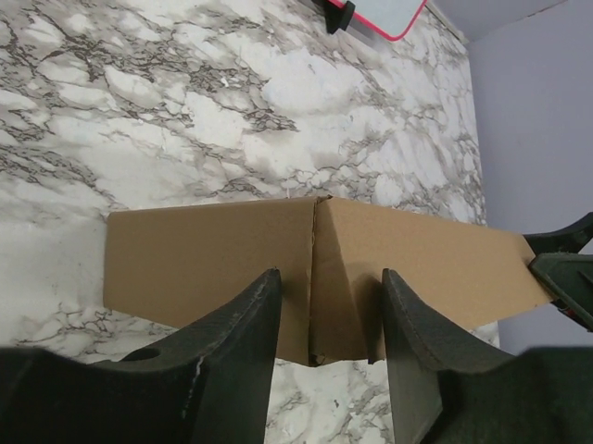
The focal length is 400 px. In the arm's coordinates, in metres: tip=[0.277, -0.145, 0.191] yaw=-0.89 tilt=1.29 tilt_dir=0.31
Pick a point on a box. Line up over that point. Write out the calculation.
Box: pixel (188, 253)
Going straight down, the gripper lands at: (329, 277)
Error right in the image ≈ -0.013 m
Error up in the image ≈ 0.016 m
Image right, in the arm's axes = (cos(yaw), sin(yaw)) = (cos(-0.89), sin(-0.89)) = (0.629, -0.777)
Image up, in the arm's axes = (-sin(yaw), cos(yaw)) = (0.777, 0.629)
Move = error right × image right + error up × image up = -0.013 × (0.629, -0.777) + 0.016 × (0.777, 0.629) = (0.004, 0.020) m
New position = tip + move = (0.277, -0.145) + (0.004, 0.020) = (0.281, -0.125) m
Distance to move = √(0.004² + 0.020²) = 0.02040 m
Lined up before the move (within 0.02 m)? 0.02040 ≥ 0.02, so no
